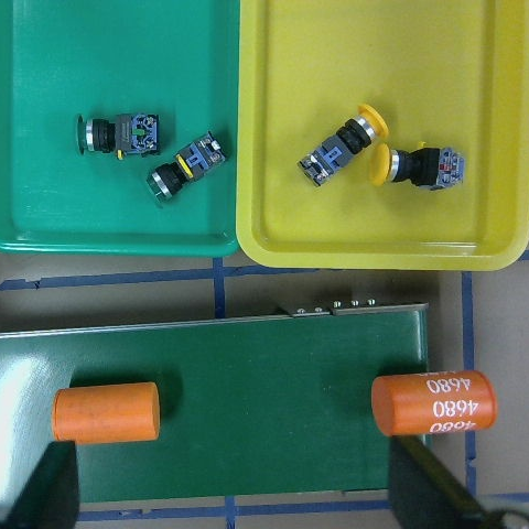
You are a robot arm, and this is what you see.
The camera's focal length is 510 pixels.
Quick one: lateral offset from the jaws to the green tray @ 58,61, in inches? Count right as positive. Answer: -5.5
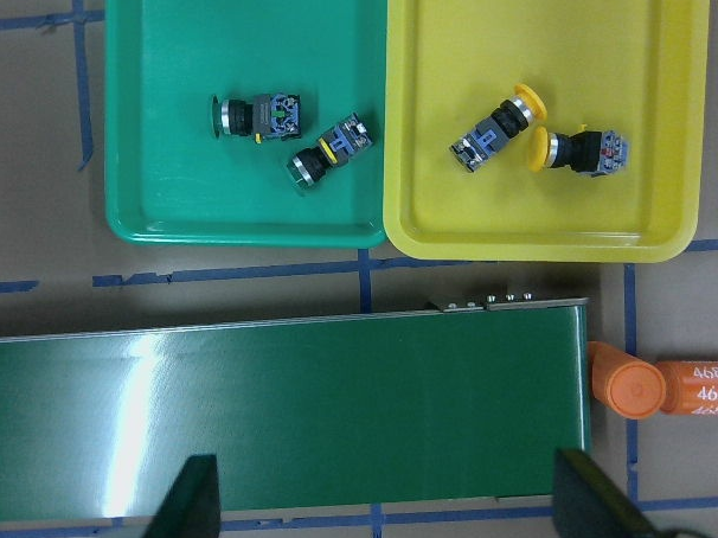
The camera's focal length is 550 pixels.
Quick one: lateral offset from the jaws to the green tray @ 190,40, in inches? Count right as positive. Answer: -5.8
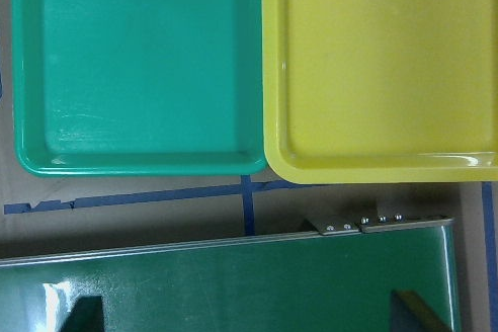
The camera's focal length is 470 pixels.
Quick one: lateral offset from the jaws to the green tray @ 138,53, in inches? Use signs: + is right. Answer: -3.3
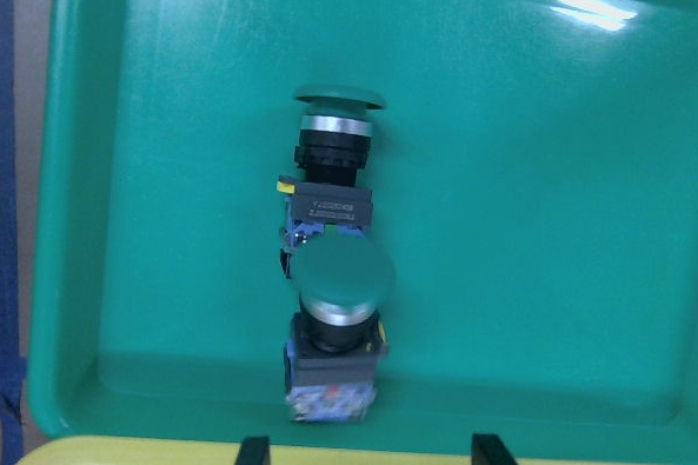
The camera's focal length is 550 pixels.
Quick one: lateral offset from the jaws to the green tray @ 534,172, in inches? Count right as positive. Answer: 3.4
